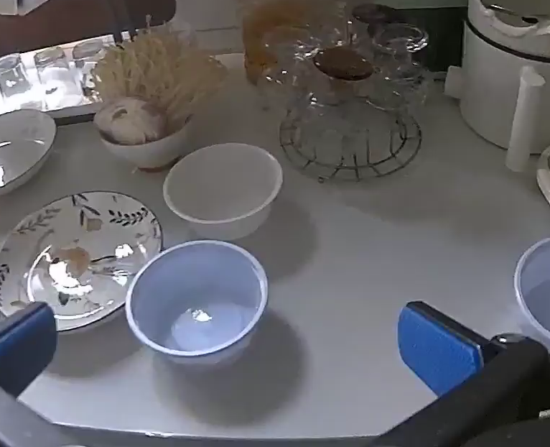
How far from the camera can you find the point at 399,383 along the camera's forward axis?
0.405m

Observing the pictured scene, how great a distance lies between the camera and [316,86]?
51.6 cm

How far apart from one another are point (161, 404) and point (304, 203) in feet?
0.825

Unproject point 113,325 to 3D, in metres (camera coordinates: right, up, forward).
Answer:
(-0.145, -0.094, 0.464)

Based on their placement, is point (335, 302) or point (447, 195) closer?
point (335, 302)

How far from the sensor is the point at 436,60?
668 millimetres

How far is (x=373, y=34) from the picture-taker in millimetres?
541

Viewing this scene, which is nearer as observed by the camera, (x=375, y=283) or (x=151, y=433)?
(x=151, y=433)

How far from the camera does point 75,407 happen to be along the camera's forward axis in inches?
16.05

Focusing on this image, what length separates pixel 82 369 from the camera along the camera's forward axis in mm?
433

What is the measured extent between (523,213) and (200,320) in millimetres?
340

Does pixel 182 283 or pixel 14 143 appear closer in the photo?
pixel 182 283

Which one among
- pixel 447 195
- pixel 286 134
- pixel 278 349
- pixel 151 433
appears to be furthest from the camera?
pixel 286 134

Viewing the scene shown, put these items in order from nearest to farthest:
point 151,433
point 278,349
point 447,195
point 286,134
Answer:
1. point 151,433
2. point 278,349
3. point 447,195
4. point 286,134

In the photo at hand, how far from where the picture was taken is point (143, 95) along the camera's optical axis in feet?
1.893

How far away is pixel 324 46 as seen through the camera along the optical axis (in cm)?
52.4

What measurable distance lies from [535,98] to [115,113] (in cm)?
43.1

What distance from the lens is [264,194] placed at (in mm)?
542

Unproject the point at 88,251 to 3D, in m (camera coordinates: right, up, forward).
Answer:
(-0.189, -0.030, 0.520)

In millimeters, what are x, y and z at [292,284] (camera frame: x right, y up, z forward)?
(16, -56, 484)

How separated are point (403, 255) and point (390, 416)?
0.533ft

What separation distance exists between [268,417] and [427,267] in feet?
0.656

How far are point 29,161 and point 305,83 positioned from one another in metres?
0.379
